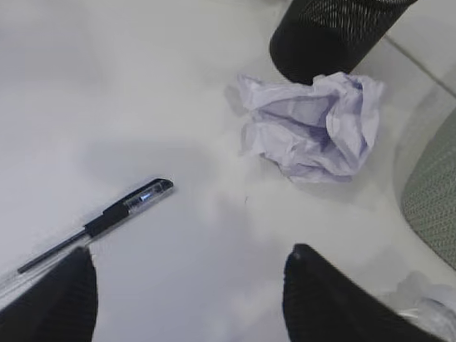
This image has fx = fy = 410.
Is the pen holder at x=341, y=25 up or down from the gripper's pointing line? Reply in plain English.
Move the gripper up.
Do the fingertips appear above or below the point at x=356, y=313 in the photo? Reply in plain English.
The fingertips appear above the point at x=356, y=313 in the photo.
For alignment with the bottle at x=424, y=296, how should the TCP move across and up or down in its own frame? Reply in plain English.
Go 0.164 metres right and 0.122 metres down.
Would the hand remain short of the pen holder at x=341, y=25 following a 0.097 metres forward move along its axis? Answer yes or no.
Yes.
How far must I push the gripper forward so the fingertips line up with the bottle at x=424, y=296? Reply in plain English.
About 0.118 metres along the axis.
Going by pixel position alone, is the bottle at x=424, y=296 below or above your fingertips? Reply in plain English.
In the photo, the bottle at x=424, y=296 is below the fingertips.
